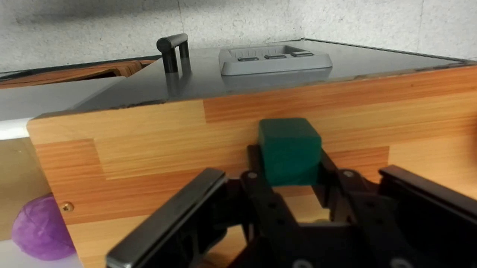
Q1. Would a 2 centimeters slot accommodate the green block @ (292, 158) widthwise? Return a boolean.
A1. false

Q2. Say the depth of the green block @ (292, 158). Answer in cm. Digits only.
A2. 14.3

